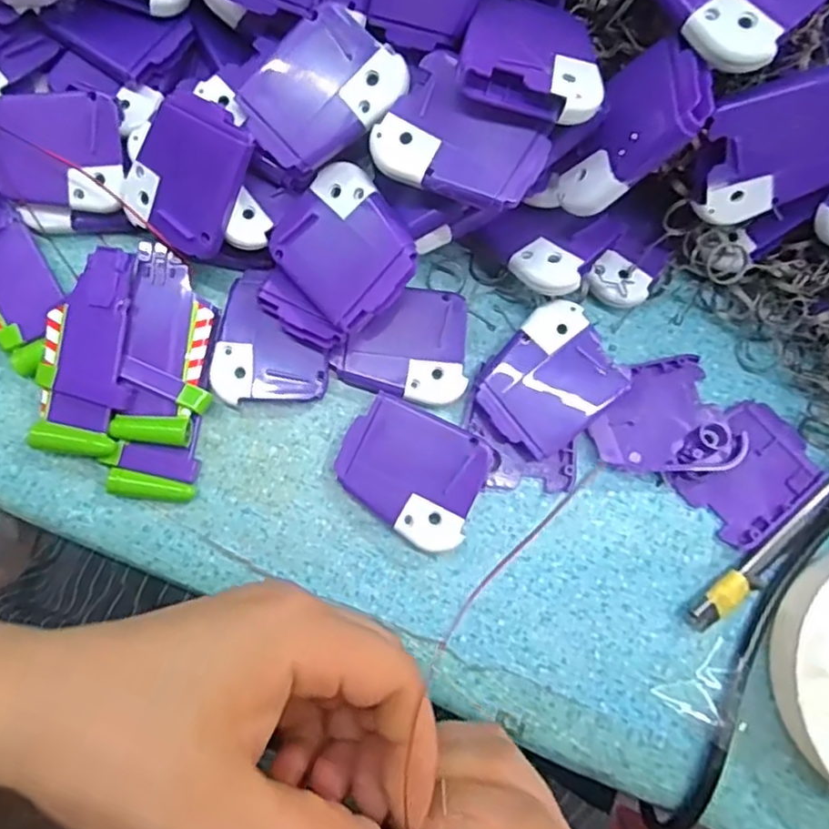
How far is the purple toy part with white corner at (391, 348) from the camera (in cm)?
29.9
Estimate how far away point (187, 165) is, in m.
0.273
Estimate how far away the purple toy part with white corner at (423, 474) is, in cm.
28.6
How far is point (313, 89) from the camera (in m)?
0.261
